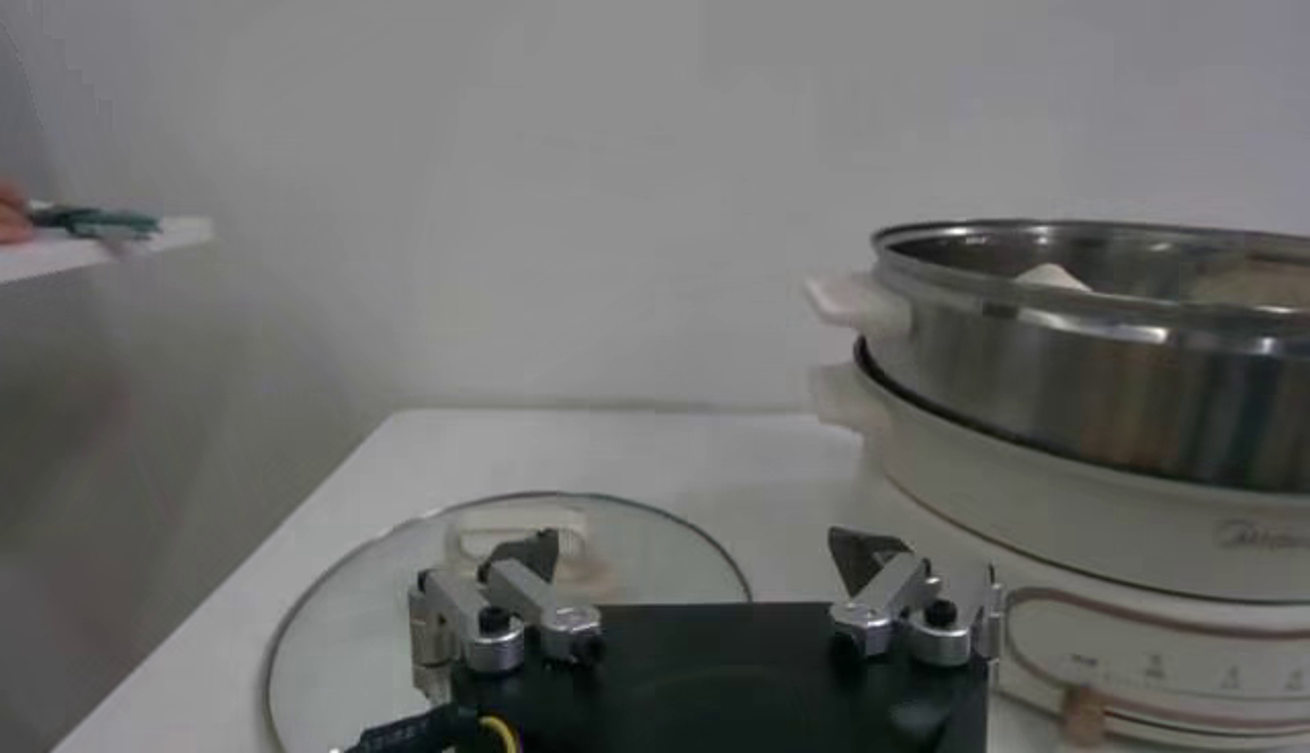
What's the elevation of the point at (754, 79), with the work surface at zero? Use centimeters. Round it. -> 33 cm.
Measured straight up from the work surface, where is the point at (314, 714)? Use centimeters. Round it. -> 0 cm.
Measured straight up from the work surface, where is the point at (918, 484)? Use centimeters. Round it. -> 10 cm.
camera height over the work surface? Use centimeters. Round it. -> 27 cm.
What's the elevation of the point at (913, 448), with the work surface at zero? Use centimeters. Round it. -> 12 cm.
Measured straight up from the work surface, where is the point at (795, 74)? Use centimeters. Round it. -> 33 cm.
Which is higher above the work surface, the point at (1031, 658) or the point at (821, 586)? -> The point at (1031, 658).
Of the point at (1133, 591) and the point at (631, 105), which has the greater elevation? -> The point at (631, 105).
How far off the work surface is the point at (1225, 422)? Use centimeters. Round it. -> 17 cm.
